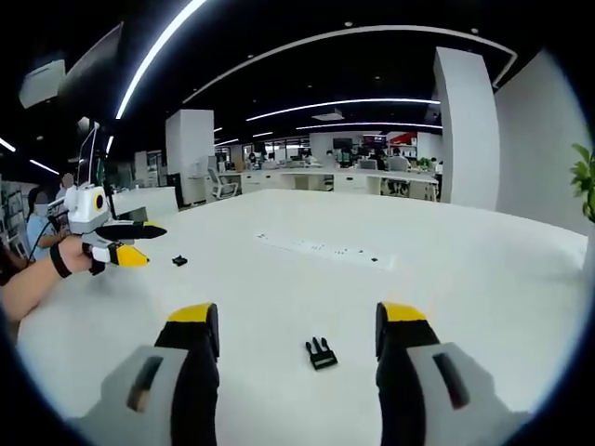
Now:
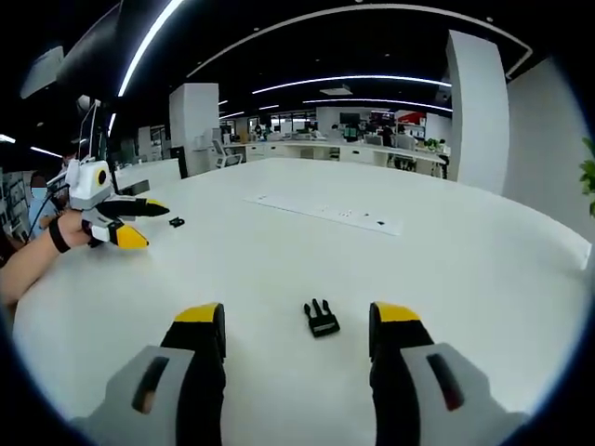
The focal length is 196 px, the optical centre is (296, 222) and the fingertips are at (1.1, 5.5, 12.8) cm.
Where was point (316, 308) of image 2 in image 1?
[316, 345]
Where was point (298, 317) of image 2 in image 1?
[300, 353]
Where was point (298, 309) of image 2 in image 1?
[300, 347]
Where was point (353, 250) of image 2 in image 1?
[349, 288]
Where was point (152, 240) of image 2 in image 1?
[153, 262]
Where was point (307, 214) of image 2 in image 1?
[304, 253]
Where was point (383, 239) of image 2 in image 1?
[377, 274]
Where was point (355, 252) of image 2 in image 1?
[350, 290]
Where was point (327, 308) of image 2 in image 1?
[326, 345]
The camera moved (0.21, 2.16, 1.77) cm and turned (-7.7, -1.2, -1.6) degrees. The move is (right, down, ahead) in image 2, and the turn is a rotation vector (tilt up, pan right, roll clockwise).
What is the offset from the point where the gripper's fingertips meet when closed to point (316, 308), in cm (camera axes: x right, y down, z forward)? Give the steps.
Same point in image 1: (316, 345)
Lens distortion: too large to triangulate
Estimated depth ≈ 13.9 cm
Right of the camera ≈ 1.5 cm
Down from the camera ≈ 6.6 cm
Offset = (right, down, depth) - fingertips = (1.5, 6.6, 13.9) - (1.1, 5.5, 12.8) = (0.4, 1.1, 1.1) cm
Is that point where the fingertips would close? maybe
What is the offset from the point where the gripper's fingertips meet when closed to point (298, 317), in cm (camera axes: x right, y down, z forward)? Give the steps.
Same point in image 1: (300, 353)
Lens distortion: too large to triangulate
Estimated depth ≈ 13.8 cm
Right of the camera ≈ 0.2 cm
Down from the camera ≈ 7.3 cm
Offset = (right, down, depth) - fingertips = (0.2, 7.3, 13.8) - (1.1, 5.5, 12.8) = (-0.9, 1.8, 1.0) cm
Is that point where the fingertips would close? maybe
